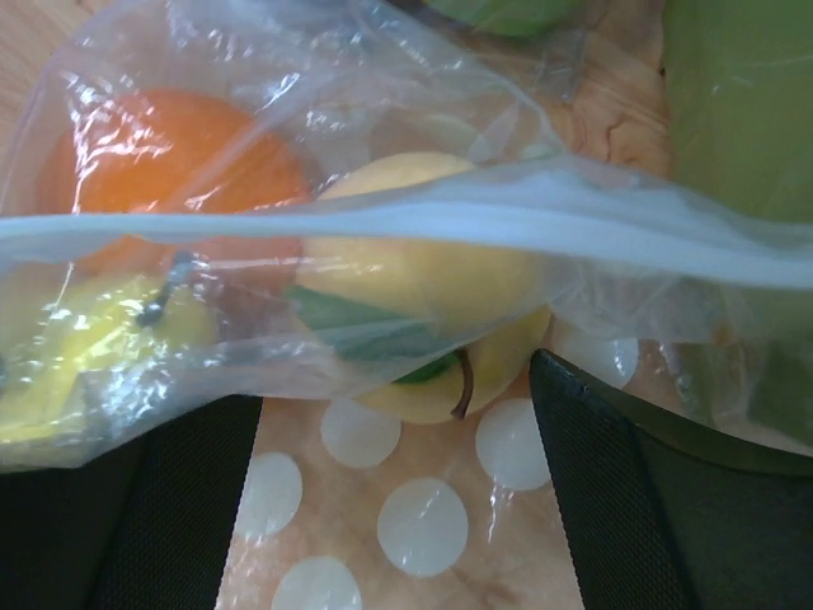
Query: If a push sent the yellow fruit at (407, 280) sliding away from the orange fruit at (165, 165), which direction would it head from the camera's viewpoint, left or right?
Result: Right.
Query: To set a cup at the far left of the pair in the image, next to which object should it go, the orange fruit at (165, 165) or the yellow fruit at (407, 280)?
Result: The orange fruit.
